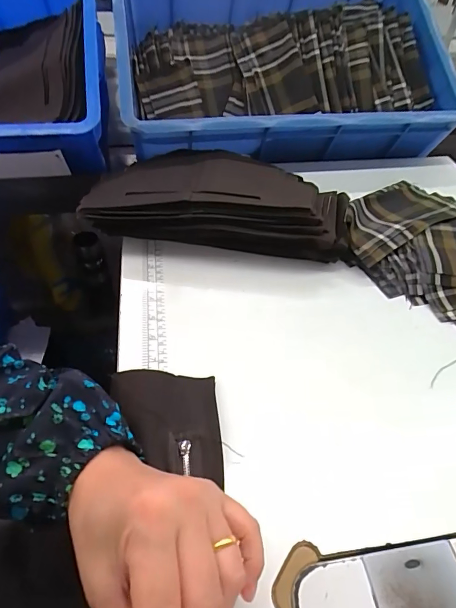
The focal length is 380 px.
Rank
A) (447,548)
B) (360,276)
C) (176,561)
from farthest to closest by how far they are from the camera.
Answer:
(360,276), (447,548), (176,561)

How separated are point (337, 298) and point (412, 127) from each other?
359mm

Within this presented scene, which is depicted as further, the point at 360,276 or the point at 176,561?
the point at 360,276

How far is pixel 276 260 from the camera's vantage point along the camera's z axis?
0.460 metres

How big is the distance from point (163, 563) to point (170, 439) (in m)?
0.129

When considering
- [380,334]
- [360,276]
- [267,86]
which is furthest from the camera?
[267,86]

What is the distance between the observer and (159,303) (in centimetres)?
40.7

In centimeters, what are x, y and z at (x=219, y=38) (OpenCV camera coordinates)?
(-1.3, -43.6, 62.5)

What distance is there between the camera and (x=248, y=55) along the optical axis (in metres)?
0.607

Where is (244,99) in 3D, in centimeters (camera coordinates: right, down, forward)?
(2.6, -33.5, 62.4)

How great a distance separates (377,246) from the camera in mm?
445

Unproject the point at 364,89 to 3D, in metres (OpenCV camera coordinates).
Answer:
(0.215, -0.338, 0.602)

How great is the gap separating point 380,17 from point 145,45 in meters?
0.387

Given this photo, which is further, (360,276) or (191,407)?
(360,276)

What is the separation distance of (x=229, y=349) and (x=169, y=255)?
0.445 feet

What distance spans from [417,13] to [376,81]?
176mm

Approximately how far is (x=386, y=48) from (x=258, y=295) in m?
0.501

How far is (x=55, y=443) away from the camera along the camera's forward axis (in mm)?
249

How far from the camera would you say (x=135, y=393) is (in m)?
0.326

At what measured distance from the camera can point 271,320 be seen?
409 mm

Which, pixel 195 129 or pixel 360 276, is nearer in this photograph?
pixel 360 276

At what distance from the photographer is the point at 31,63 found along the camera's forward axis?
653mm

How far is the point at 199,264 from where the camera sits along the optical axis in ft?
1.492
